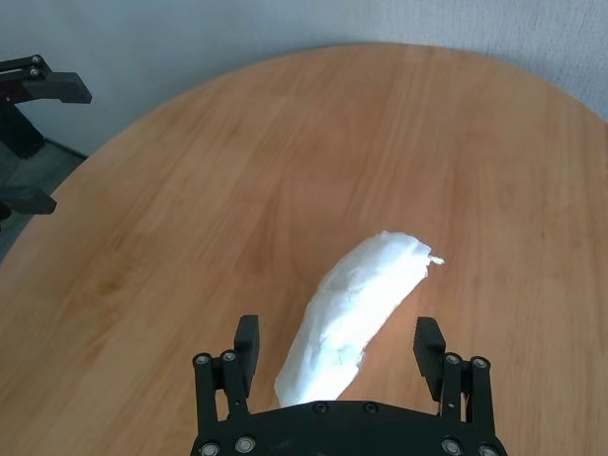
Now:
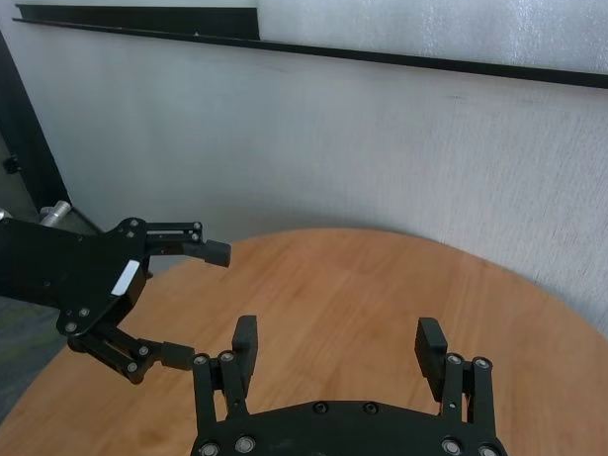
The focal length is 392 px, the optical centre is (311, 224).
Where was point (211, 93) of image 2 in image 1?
out of view
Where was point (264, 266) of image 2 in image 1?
[199, 116]
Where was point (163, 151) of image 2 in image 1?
[89, 39]
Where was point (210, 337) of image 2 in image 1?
[150, 195]
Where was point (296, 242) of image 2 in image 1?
[229, 84]
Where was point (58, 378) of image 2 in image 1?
[17, 263]
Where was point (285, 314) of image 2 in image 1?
[223, 153]
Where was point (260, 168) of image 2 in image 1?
[185, 21]
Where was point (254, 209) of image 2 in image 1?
[198, 73]
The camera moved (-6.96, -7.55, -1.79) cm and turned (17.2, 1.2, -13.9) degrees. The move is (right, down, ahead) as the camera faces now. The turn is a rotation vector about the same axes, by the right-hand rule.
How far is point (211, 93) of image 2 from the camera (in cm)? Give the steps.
Match in image 1: out of view, so can't triangulate
Estimated depth ~ 78.9 cm
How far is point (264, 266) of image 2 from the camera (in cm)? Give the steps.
Match in image 1: (199, 116)
Lens distortion: small
With the camera's turn undone = (199, 116) rotated by (-17.2, -1.2, 13.9) degrees = (210, 211)
Parallax in y = 211 - 266 = -55 px
Pixels from centre = 211 - 224 = -13 px
Depth = (focal length * move down - pixels from centre * move ahead) / parallax = (392 * (-7.55) - (-13) * (-1.79)) / (-55) = (-2959.6 - 23.27) / (-55) = -2982.87 / (-55) = 54.2 cm
